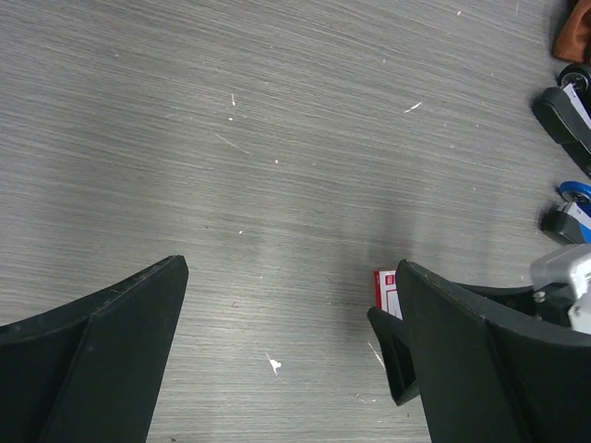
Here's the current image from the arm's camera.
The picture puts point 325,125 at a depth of 13.8 inches.
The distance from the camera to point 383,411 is 14.5 inches.
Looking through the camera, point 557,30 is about 17.0 inches away.
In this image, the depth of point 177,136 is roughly 12.3 inches.
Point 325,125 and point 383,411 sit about 11.6 inches from each other.
